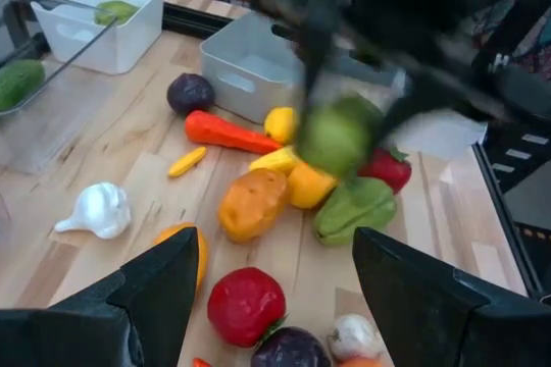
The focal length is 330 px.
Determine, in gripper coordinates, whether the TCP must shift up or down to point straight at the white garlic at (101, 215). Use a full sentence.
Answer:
For pointing at the white garlic at (101, 215), the required vertical shift in the gripper frame is down.
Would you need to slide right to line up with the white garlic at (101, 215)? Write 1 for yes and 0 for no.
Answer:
0
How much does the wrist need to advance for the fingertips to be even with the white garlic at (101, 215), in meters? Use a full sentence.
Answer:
Projected onto the approach axis, the distance from the fingertips to the white garlic at (101, 215) comes to 0.184 m.
